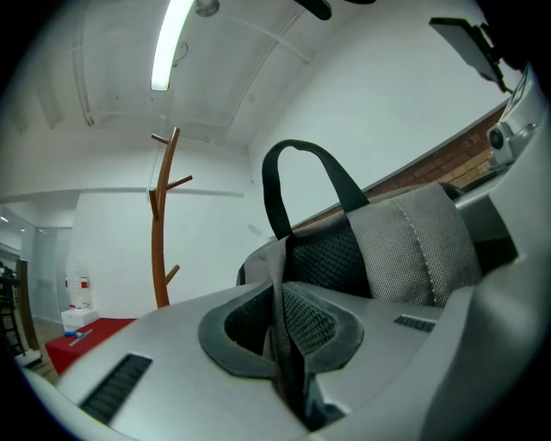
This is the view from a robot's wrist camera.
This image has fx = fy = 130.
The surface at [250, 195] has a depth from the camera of 2.00 meters.
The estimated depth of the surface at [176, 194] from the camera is 1.38 meters.
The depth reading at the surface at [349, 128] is 0.82 meters.
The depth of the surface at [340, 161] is 0.92 meters.
